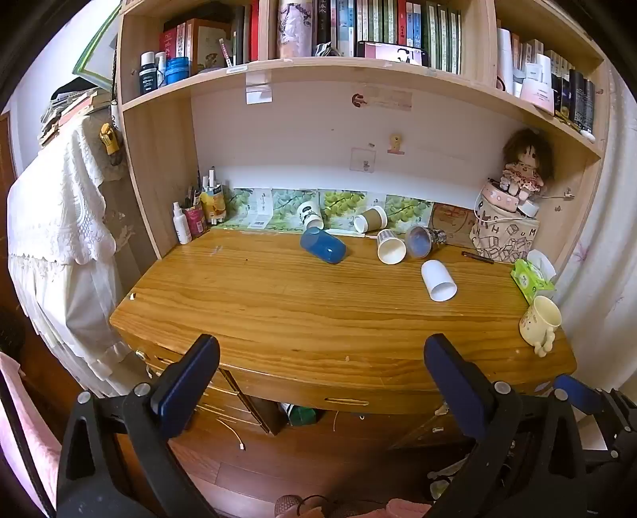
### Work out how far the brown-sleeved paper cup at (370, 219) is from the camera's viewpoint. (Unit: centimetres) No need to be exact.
69cm

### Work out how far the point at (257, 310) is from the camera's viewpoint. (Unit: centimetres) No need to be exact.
48cm

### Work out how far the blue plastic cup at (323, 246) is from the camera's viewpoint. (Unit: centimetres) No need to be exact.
58cm

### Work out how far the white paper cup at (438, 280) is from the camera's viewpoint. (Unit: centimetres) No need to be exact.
48cm

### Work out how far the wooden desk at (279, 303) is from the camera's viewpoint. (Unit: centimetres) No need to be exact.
50cm

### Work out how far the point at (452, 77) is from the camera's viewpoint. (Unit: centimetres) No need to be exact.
26cm

